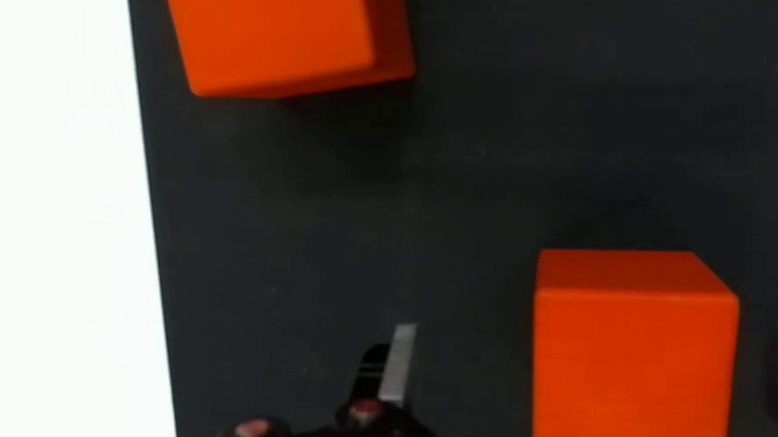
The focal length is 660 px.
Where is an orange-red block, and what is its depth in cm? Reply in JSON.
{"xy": [636, 309], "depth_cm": 16.2}
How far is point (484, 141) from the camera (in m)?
0.222
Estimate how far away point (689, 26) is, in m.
0.204
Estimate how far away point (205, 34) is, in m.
0.165
